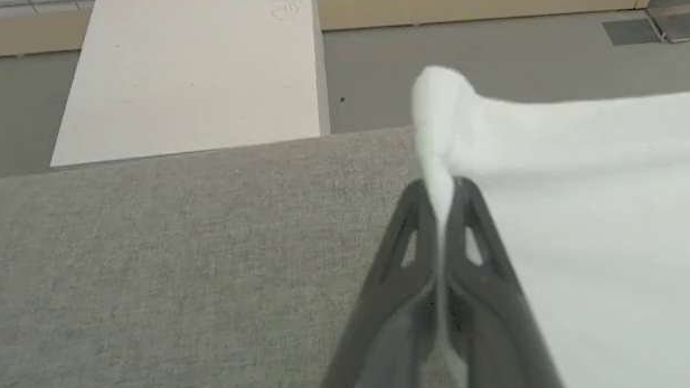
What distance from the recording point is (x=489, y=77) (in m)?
0.699

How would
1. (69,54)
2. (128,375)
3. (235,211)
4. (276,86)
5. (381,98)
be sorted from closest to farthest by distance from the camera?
(128,375)
(235,211)
(276,86)
(381,98)
(69,54)

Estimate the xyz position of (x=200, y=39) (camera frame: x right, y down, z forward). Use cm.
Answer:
(-14.2, -15.5, 55.9)

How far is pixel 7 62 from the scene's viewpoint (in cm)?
76.3

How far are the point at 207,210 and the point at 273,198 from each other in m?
0.023

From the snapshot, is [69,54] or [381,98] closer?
[381,98]

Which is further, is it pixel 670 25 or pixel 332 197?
pixel 670 25

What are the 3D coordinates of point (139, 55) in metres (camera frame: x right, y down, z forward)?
(-0.198, -0.136, 0.554)

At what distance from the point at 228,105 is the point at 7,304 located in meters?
0.346

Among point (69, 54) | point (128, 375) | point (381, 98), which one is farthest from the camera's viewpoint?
point (69, 54)

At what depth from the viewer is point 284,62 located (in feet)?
1.755

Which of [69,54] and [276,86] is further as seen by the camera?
[69,54]

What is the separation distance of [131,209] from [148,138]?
0.315 metres

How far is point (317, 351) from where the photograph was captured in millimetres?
164

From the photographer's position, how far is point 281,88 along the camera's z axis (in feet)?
1.694

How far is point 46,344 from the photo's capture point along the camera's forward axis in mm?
175

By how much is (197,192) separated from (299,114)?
0.301 m

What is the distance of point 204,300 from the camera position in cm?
17.8

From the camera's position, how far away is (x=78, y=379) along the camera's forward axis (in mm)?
168

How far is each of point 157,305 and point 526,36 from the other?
0.687 metres

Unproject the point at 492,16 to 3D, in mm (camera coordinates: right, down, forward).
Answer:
(208, -254, 745)

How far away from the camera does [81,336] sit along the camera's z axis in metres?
0.176

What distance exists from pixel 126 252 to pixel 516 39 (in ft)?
2.183
